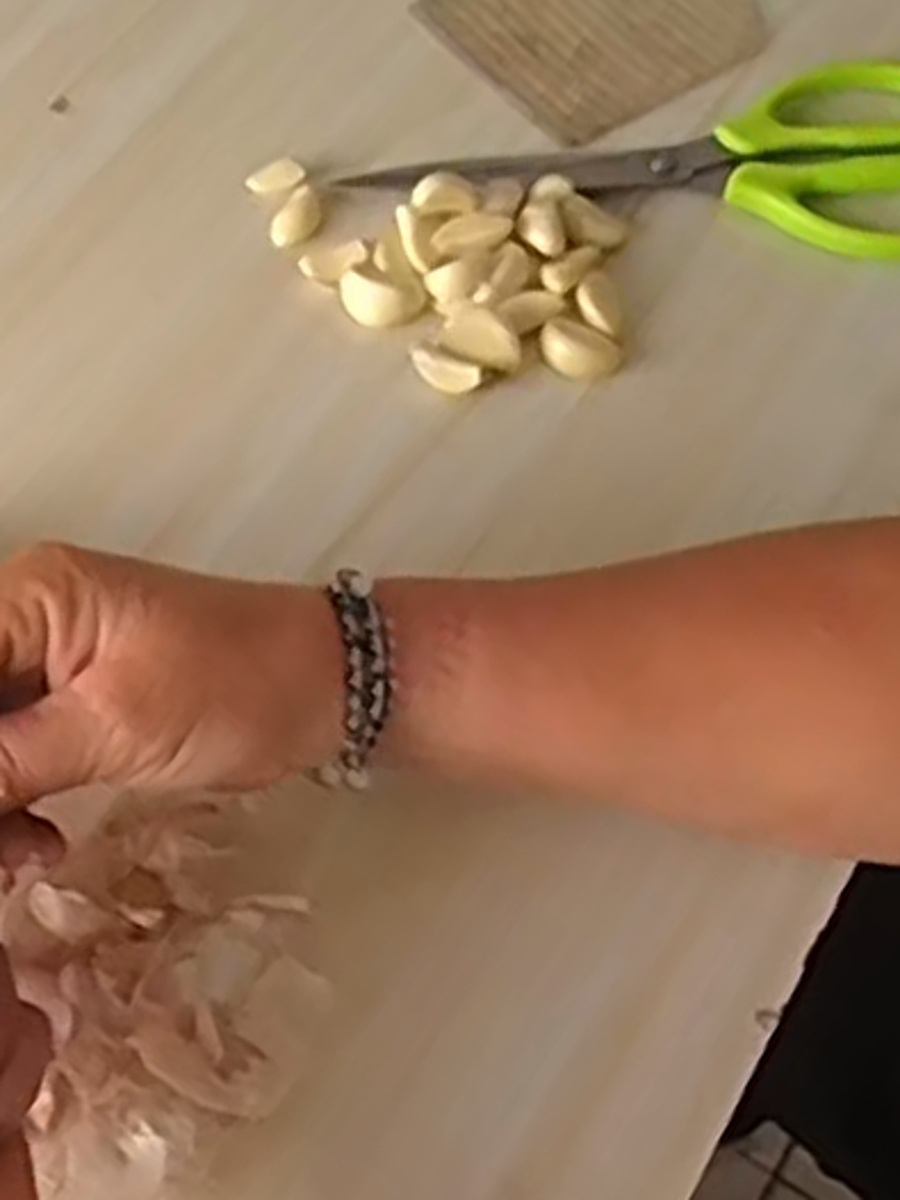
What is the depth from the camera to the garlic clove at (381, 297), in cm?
53.1
